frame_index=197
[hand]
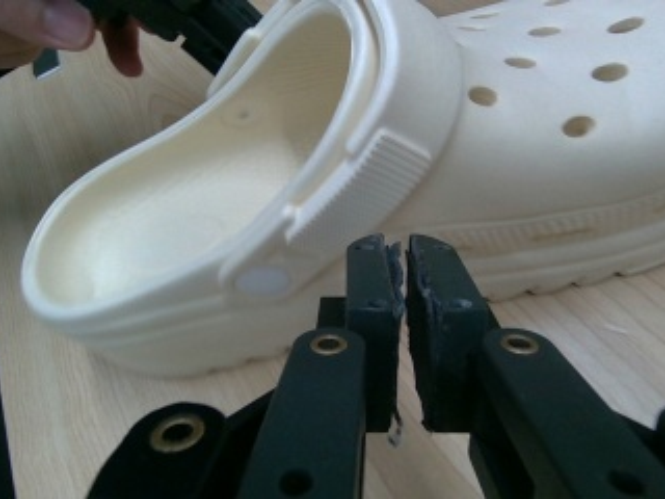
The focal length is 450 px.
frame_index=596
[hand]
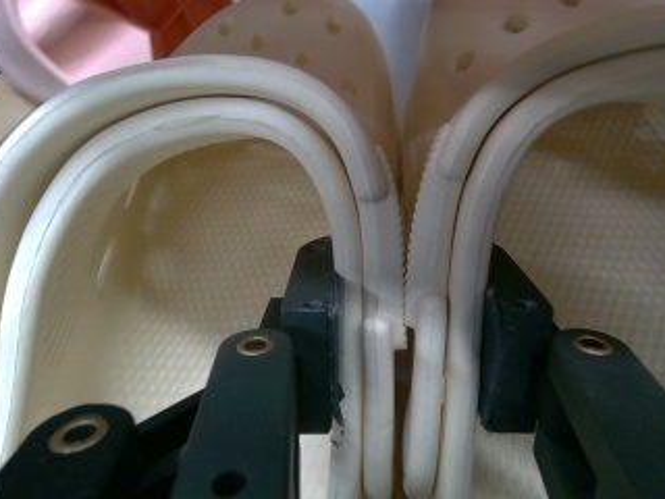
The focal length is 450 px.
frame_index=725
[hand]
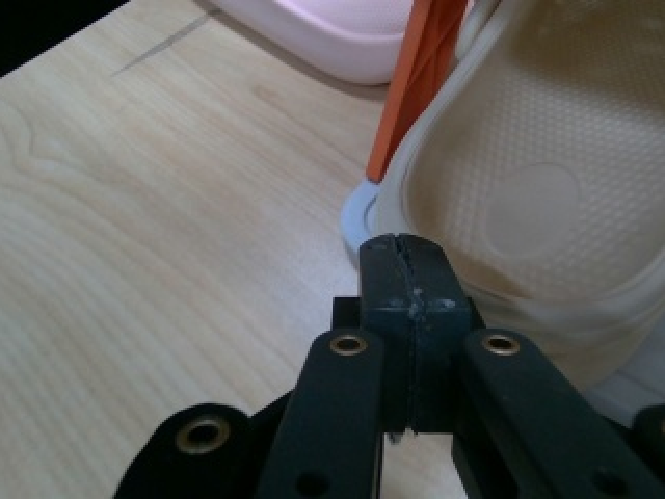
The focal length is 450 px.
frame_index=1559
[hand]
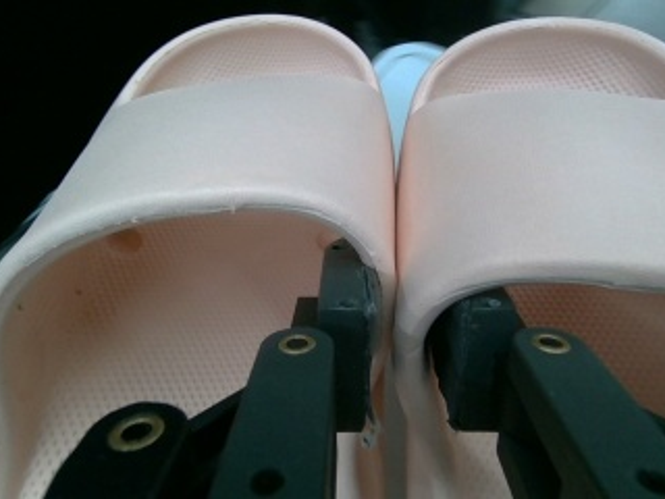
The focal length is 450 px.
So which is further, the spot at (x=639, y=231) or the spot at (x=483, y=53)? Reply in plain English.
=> It's the spot at (x=483, y=53).
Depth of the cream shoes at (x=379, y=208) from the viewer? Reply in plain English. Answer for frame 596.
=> 84mm or so.
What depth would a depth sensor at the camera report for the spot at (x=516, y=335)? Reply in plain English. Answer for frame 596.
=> Roughly 75mm.
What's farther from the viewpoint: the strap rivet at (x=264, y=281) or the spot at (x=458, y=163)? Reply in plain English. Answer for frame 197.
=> It would be the strap rivet at (x=264, y=281).
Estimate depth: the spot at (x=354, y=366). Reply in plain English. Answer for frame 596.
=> The depth is 84mm.
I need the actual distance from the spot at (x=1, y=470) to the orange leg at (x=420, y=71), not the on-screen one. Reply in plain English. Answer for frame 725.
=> About 205mm.
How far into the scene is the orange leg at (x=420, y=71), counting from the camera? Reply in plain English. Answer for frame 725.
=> Around 167mm.
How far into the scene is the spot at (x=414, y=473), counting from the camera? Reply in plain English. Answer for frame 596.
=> It's roughly 88mm from the lens.
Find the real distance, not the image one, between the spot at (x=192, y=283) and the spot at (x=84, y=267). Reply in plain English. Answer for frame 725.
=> My estimate is 55mm.
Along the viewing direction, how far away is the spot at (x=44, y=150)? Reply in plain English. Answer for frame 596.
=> The camera is 99mm from the spot at (x=44, y=150).
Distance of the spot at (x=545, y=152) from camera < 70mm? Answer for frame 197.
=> no
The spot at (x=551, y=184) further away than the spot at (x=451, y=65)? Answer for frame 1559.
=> no
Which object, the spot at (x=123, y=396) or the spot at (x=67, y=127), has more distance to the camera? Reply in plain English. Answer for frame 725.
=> The more distant is the spot at (x=67, y=127).
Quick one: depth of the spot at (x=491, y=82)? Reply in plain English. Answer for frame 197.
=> I'd say 128mm.
